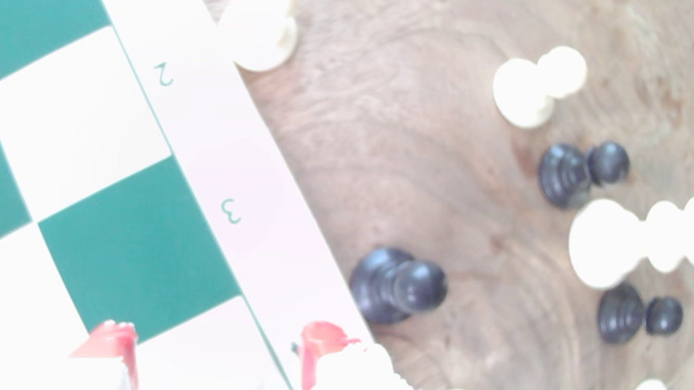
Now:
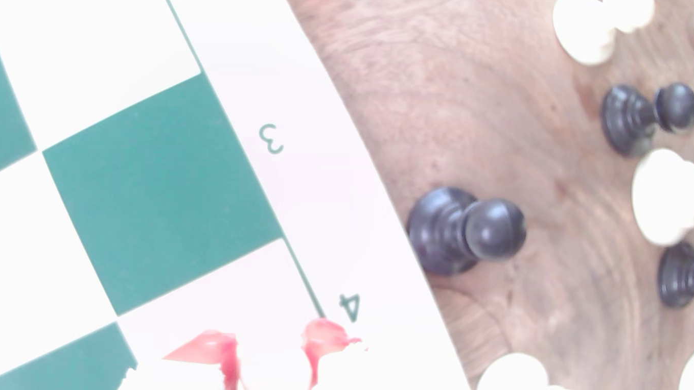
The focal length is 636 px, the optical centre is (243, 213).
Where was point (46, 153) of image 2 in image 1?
[40, 224]
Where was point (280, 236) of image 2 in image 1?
[239, 293]
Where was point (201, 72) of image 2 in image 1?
[171, 154]
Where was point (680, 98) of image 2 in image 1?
[610, 156]
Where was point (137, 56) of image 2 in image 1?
[116, 140]
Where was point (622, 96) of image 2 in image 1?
[559, 154]
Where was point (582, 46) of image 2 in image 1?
[520, 111]
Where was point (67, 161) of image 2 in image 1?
[59, 231]
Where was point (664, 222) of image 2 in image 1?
[602, 267]
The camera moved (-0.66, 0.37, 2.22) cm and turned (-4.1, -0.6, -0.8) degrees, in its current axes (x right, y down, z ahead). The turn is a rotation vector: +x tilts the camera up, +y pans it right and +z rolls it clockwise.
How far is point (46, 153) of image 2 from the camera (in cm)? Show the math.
Same point in image 1: (40, 224)
Lens distortion: too large to triangulate
Depth ≈ 12.3 cm
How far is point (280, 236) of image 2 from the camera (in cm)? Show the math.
Same point in image 1: (239, 293)
Lens distortion: small
Without the rotation = (239, 293) rotated by (4.1, 0.6, 0.8) degrees = (245, 247)
Shift in x = 245 − 280 = -35 px
Pixels from centre = 245 − 243 = 2 px
Depth = (focal length × move right − pixels from centre × move ahead) ÷ shift = (636 × (-0.66) − 2 × 2.22) ÷ (-35) = (-419.76 − 4.44) ÷ (-35) = -424.2 ÷ (-35) = 12.1 cm
